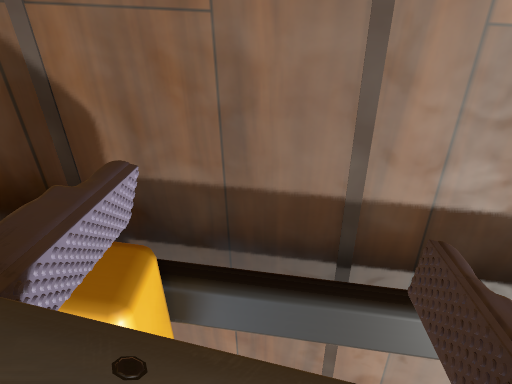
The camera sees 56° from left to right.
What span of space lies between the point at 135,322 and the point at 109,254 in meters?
0.042

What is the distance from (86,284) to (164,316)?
0.218 feet

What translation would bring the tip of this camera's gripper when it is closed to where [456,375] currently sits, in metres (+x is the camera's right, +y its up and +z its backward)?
(0.049, -0.037, 0.047)

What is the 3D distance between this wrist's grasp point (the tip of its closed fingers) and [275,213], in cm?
13.7

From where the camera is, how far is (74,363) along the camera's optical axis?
6.4cm

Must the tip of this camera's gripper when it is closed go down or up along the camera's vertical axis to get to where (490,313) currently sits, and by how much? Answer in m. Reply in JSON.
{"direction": "down", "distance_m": 0.019}

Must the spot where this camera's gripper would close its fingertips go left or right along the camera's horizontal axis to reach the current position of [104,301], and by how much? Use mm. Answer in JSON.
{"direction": "left", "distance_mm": 86}

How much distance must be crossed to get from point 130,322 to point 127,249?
0.043 meters

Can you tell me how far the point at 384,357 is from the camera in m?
0.406

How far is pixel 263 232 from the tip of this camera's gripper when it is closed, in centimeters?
15.1

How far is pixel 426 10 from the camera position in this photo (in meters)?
0.223

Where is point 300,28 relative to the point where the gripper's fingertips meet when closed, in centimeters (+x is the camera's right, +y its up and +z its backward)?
(1.4, 9.5, -5.4)

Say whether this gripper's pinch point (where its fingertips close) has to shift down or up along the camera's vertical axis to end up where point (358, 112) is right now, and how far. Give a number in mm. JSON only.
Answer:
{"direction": "up", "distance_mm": 57}

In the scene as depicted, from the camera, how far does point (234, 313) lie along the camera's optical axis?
31.9 cm

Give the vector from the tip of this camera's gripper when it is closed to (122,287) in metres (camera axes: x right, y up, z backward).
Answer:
(-0.078, -0.036, -0.071)

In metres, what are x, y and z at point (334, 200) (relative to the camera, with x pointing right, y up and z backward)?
(0.049, -0.005, -0.306)

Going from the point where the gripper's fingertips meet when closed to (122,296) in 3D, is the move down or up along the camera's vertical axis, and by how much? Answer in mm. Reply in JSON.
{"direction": "down", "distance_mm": 40}

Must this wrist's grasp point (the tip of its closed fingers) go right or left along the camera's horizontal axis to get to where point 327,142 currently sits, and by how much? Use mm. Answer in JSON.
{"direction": "right", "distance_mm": 33}

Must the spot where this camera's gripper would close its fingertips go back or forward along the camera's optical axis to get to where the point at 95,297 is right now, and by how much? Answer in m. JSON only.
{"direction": "forward", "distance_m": 0.066}

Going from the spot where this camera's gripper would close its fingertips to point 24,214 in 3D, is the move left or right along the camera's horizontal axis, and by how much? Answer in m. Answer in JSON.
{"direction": "left", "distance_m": 0.066}
